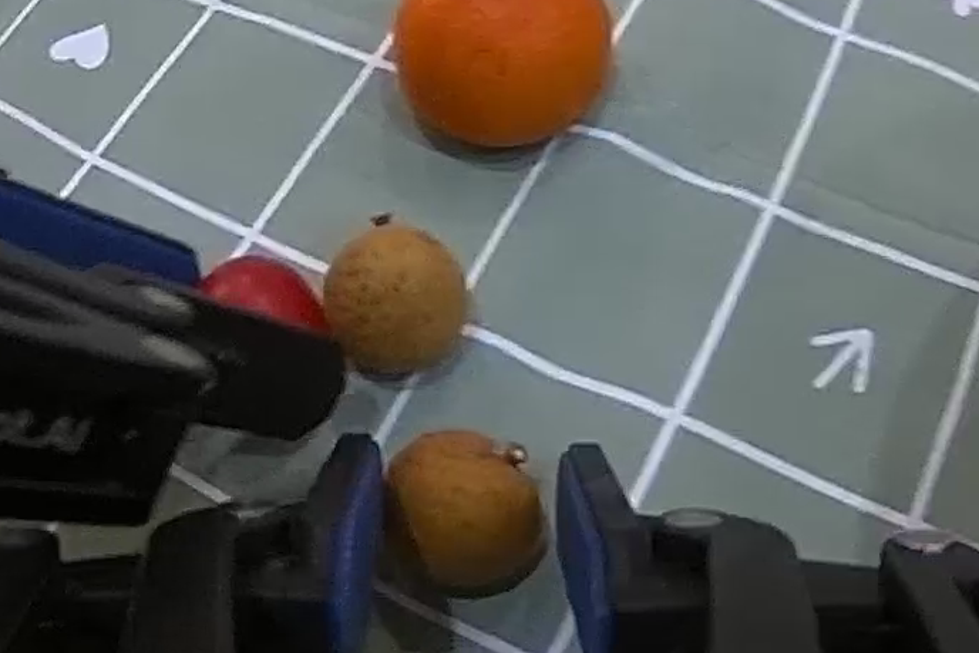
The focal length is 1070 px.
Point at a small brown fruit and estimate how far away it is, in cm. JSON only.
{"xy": [392, 286], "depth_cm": 18.3}
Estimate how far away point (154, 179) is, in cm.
23.1
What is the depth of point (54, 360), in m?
0.089
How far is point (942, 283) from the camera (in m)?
0.196
